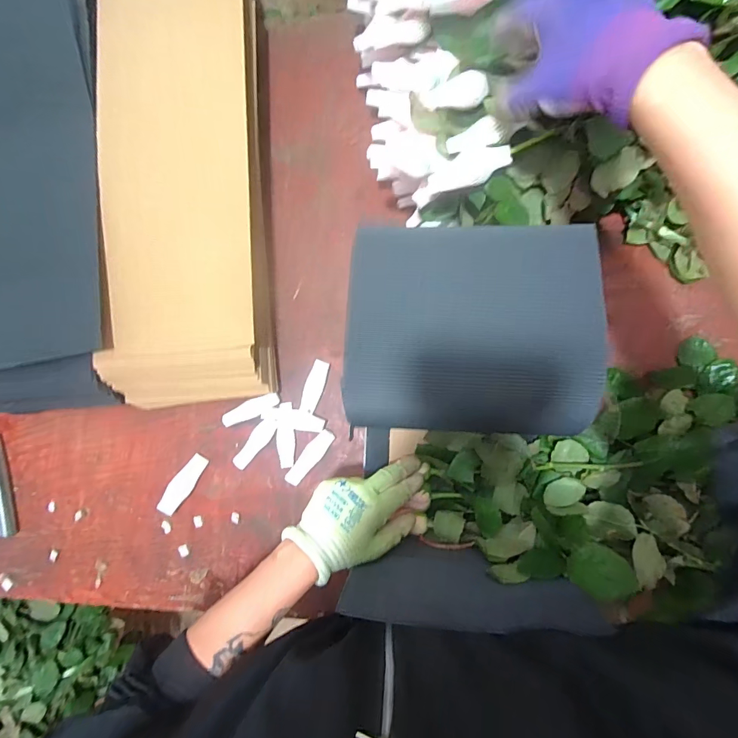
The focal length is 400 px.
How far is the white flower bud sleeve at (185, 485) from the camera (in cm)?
57.5
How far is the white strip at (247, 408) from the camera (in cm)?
57.0
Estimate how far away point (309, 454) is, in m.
0.555
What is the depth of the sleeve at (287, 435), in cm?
56.9
